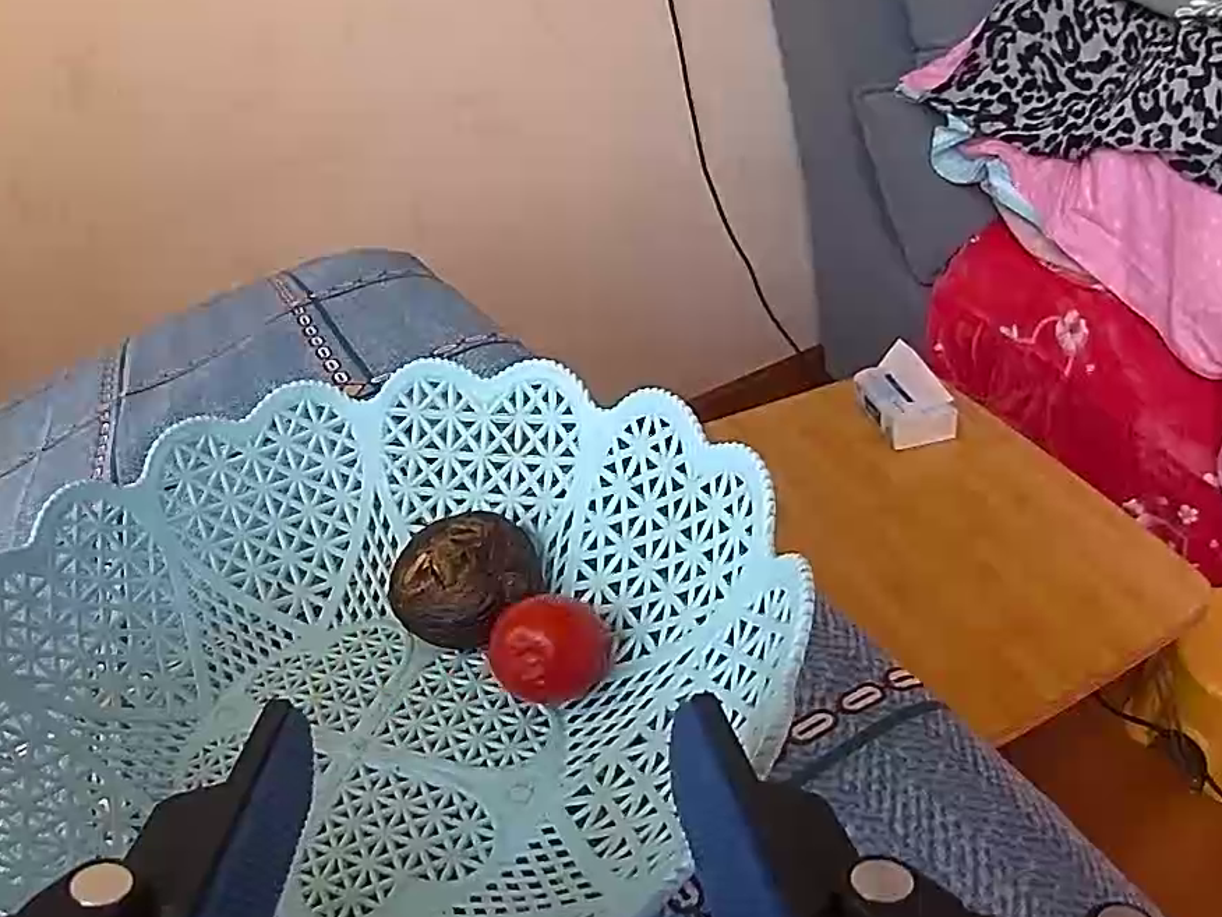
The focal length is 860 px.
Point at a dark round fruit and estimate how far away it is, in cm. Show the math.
Pixel: (465, 567)
Opposite edges: (408, 630), (517, 526)
Span in the image = √((517 - 408)² + (630 - 526)²) = 151 px
True span ≈ 4.0 cm
Distance = focal length × true span / span in the image = 860 × 4.0 / 151 = 22.8 cm
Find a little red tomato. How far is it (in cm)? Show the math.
Pixel: (550, 644)
Opposite edges: (487, 649), (610, 649)
Span in the image = 610 - 487 = 123 px
True span ≈ 2.9 cm
Distance = focal length × true span / span in the image = 860 × 2.9 / 123 = 20.3 cm
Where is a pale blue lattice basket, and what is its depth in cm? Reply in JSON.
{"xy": [487, 845], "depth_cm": 17.8}
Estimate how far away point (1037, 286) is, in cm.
101.5
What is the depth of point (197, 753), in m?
0.216
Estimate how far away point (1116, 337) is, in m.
0.894
